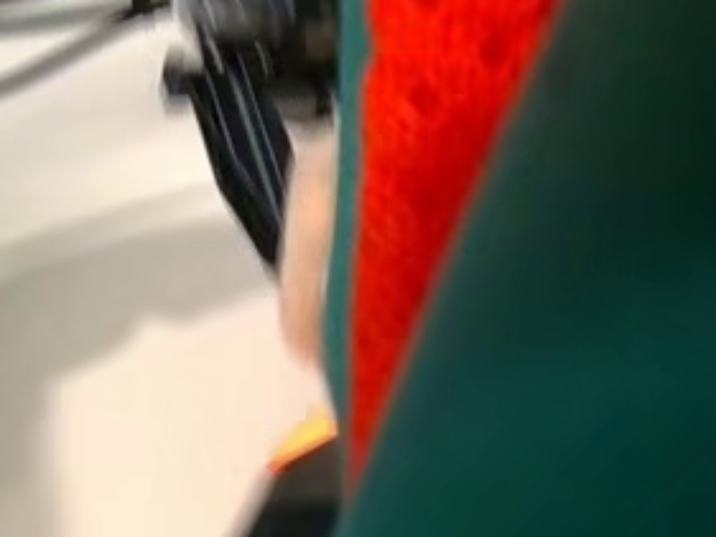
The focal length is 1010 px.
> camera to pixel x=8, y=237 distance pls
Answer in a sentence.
Seen from the camera, pixel x=8, y=237 lies at a depth of 44.8 cm.
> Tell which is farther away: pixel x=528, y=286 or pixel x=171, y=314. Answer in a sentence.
Comparing pixel x=171, y=314 and pixel x=528, y=286, the more distant object is pixel x=171, y=314.
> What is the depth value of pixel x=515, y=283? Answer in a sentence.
Pixel x=515, y=283 is at a depth of 6.0 cm.
